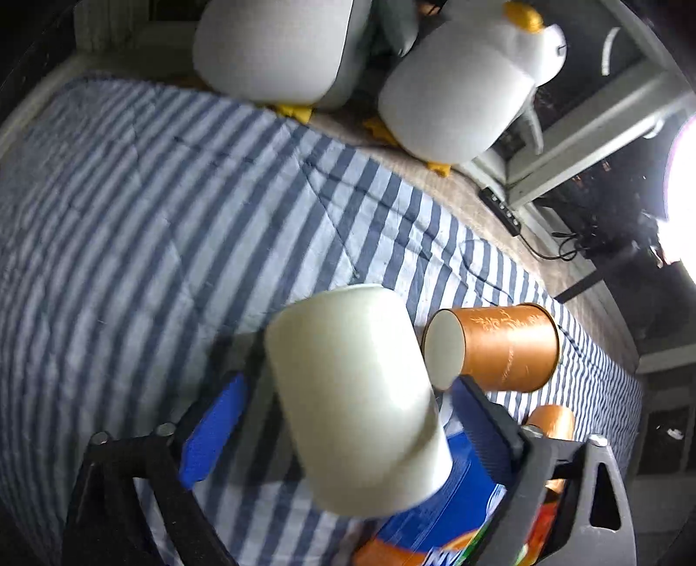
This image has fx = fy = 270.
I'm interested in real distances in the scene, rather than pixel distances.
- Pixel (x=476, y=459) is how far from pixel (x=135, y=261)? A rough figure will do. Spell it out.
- nine inches
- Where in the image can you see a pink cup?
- not visible
